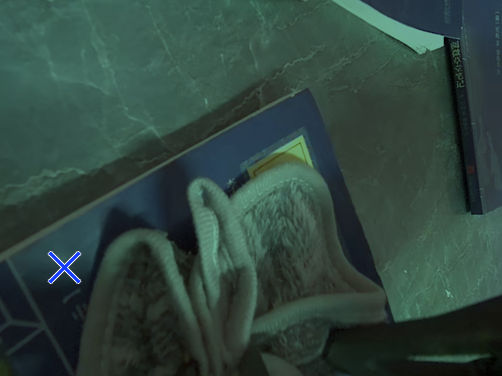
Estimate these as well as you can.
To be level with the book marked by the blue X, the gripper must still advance 0.009 m.
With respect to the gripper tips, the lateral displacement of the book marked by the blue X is 0.042 m to the left.
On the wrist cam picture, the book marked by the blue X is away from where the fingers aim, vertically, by 0.024 m up.
